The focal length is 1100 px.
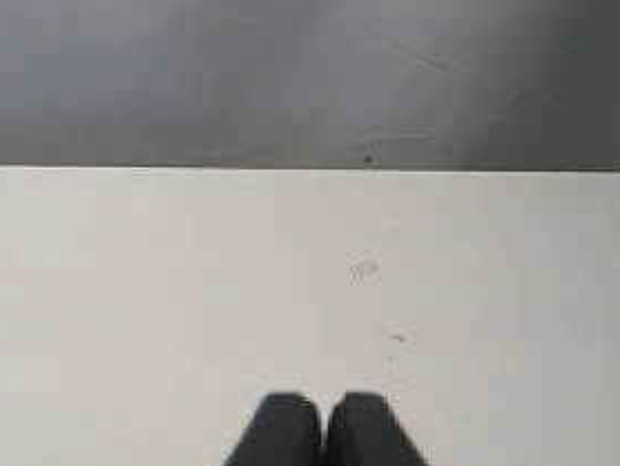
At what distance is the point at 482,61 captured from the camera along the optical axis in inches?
39.06

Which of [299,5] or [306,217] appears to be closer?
[306,217]

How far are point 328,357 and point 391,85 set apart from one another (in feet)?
1.722

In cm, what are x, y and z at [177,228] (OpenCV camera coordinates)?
(-7.7, -0.3, 63.5)

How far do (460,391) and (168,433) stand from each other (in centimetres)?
13.2

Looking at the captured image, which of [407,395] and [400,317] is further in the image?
[400,317]

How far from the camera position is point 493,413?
0.481 meters

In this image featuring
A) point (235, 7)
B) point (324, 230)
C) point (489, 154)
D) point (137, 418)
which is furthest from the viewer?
point (489, 154)

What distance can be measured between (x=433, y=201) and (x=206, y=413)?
250 millimetres

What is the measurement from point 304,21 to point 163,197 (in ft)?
1.154

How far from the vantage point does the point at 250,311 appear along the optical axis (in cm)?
55.4

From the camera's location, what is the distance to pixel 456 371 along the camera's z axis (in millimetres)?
510

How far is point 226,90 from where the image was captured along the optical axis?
3.266ft

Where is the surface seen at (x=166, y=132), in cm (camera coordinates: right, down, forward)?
(-13.2, -9.3, 101.0)

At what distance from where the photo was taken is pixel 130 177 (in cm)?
69.6

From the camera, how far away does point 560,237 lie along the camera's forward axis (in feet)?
2.079

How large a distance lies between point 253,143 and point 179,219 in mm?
385

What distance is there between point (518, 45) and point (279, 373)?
57.2 centimetres

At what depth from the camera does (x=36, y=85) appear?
0.984 m

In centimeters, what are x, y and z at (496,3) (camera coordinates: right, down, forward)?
(16.4, -20.3, 96.8)

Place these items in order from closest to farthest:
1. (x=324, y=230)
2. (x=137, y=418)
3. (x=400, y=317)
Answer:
(x=137, y=418)
(x=400, y=317)
(x=324, y=230)

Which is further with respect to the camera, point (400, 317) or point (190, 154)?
point (190, 154)

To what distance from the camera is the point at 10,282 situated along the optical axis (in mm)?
576
